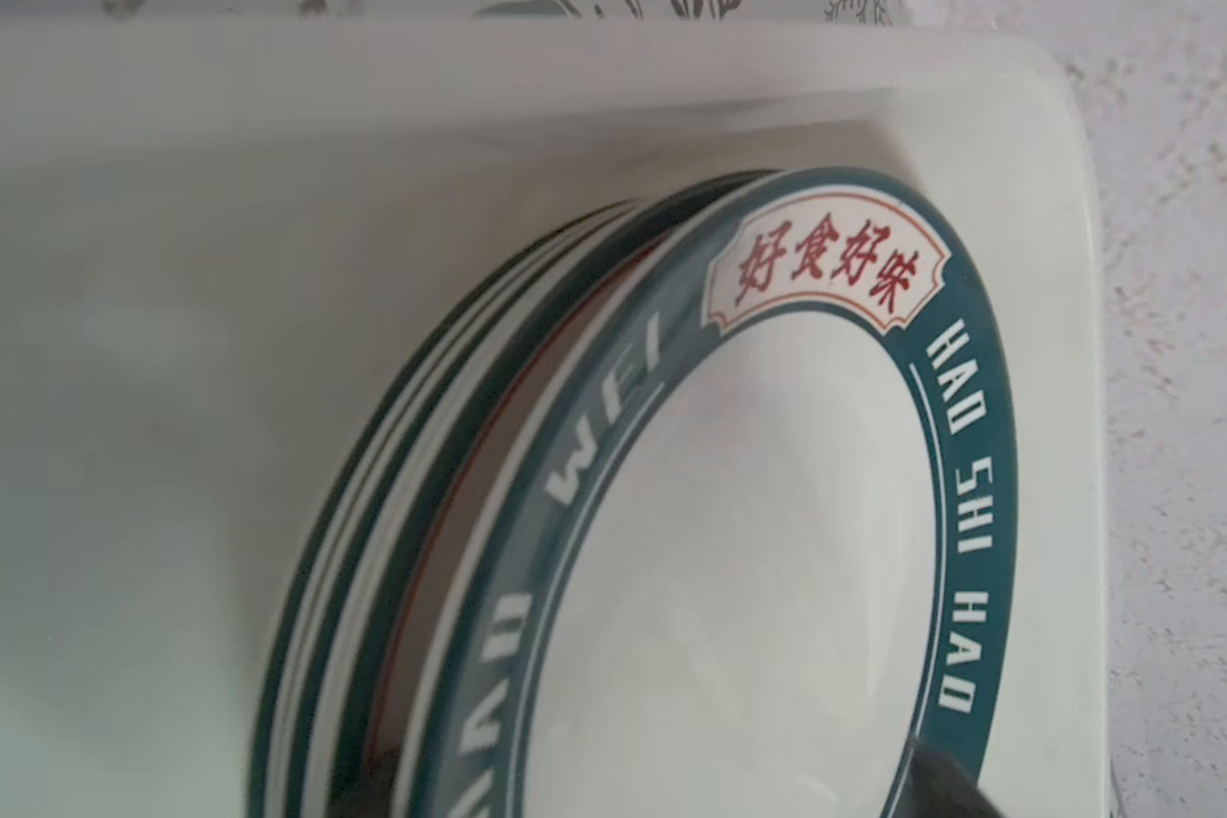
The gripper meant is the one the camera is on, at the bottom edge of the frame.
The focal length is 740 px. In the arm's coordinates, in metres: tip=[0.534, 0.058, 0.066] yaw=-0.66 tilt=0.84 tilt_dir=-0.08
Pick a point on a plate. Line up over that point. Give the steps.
Plate: at (816, 437)
Where the gripper would land: (436, 651)
Error right in the picture ≈ 0.070 m
Error up in the picture ≈ 0.033 m
Picture right, in the arm's axes = (cos(yaw), sin(yaw)) = (cos(-0.66), sin(-0.66)) = (0.790, -0.613)
Picture up, in the arm's axes = (-sin(yaw), cos(yaw)) = (0.613, 0.790)
Move = error right * picture right + error up * picture up = 0.070 * (0.790, -0.613) + 0.033 * (0.613, 0.790) = (0.076, -0.017) m
Target = tip + move = (0.534, 0.058) + (0.076, -0.017) = (0.610, 0.041) m
Distance to move = sqrt(0.076^2 + (-0.017)^2) = 0.078 m
Lined up already (within 0.02 m)? 0.078 >= 0.02, so no
